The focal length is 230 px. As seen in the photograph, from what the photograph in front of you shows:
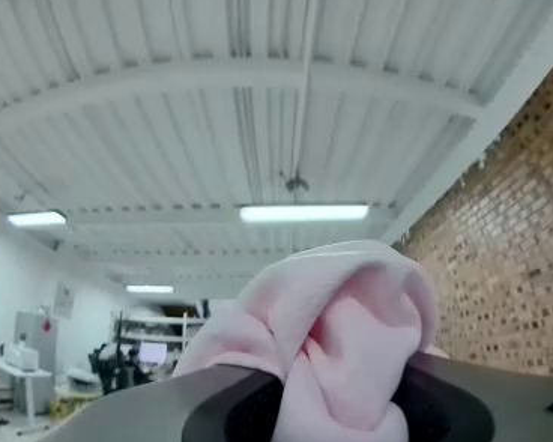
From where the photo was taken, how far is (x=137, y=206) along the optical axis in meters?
2.80

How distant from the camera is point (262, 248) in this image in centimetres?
404.9

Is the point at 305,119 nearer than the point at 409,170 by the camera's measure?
Yes

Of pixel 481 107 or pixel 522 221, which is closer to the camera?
pixel 522 221

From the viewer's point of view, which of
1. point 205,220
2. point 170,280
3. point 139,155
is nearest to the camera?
point 139,155

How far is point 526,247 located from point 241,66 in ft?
6.69

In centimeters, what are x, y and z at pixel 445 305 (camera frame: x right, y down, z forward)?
(148.6, 78.1, 159.4)

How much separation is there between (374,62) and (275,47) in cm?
63.8

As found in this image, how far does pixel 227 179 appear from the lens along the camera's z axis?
2.36 m

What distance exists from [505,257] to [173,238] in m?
4.08

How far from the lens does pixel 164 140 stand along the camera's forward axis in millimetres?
1897

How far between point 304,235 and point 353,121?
7.097 ft

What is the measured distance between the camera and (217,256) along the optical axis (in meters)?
4.20

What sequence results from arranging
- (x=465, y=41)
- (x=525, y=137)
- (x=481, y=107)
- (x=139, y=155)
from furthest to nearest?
(x=139, y=155) → (x=481, y=107) → (x=465, y=41) → (x=525, y=137)

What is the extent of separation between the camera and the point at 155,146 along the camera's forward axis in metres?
1.95

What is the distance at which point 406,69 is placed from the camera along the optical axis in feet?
3.98

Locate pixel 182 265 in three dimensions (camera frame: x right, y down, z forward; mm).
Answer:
(-1741, 793, 4175)

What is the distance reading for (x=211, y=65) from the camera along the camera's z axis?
4.110 feet

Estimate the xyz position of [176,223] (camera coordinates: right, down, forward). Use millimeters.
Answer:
(-1235, 23, 2823)

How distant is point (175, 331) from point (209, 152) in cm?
505.7

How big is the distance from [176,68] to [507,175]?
2.20 metres

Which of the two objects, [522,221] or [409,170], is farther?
[409,170]

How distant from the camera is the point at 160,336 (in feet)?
16.13
